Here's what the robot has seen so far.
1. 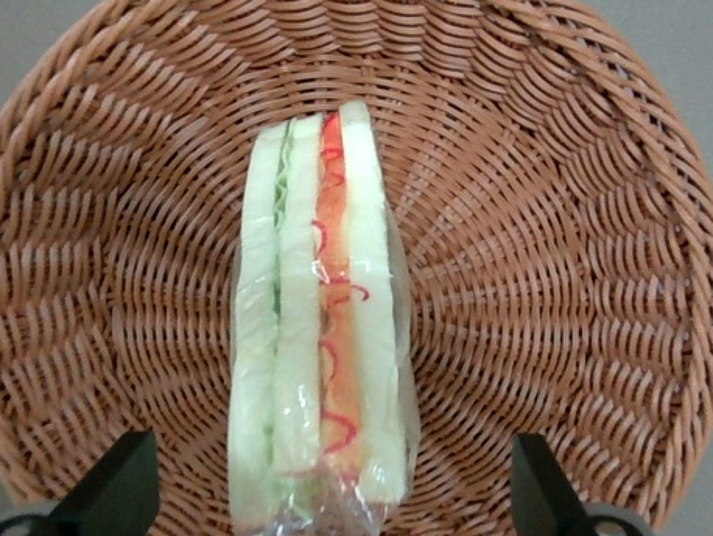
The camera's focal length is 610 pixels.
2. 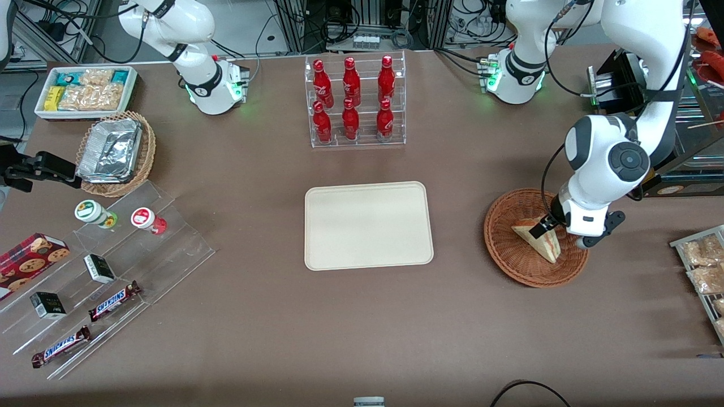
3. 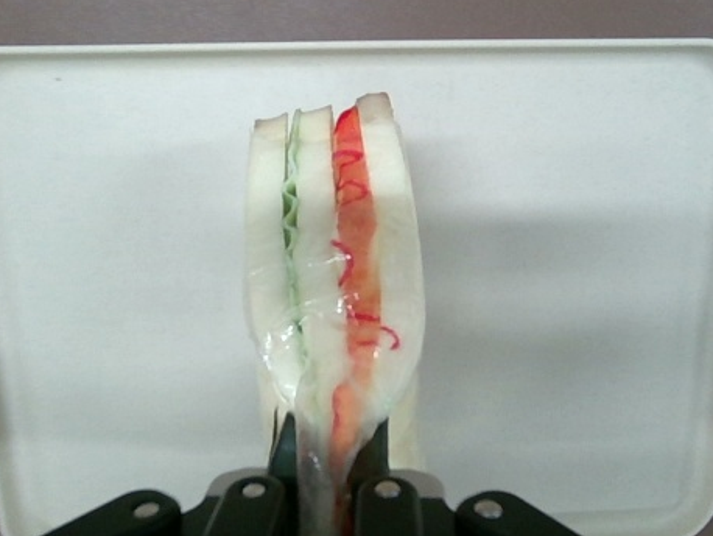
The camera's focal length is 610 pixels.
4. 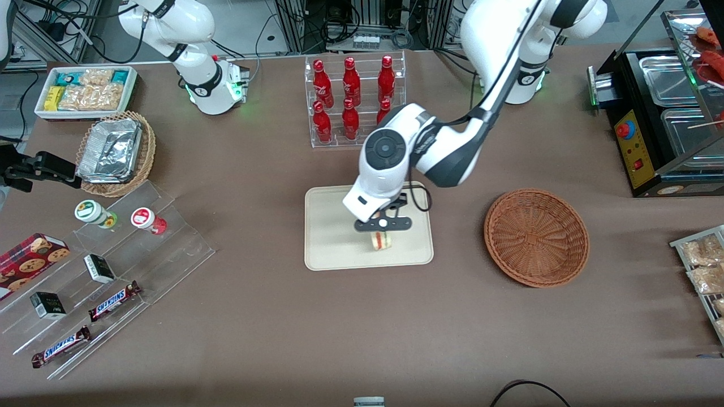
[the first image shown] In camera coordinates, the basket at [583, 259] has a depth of 26.0 cm.
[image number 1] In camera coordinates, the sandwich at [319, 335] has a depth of 17.2 cm.
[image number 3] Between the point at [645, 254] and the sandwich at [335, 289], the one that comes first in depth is the sandwich at [335, 289].
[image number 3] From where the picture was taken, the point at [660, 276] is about 29.9 cm away.
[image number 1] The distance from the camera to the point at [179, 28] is 22.1 cm.
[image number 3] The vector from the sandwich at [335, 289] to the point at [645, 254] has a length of 20.3 cm.
